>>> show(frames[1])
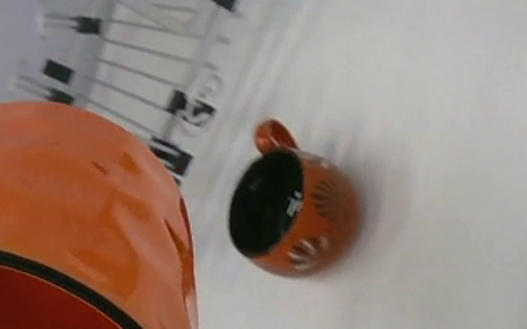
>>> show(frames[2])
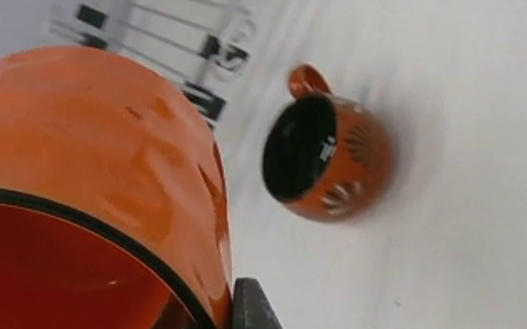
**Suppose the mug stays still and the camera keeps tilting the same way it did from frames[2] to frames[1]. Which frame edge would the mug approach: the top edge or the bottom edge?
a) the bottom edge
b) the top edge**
a)

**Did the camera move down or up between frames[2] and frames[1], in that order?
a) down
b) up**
b)

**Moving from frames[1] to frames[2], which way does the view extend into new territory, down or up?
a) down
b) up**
a)

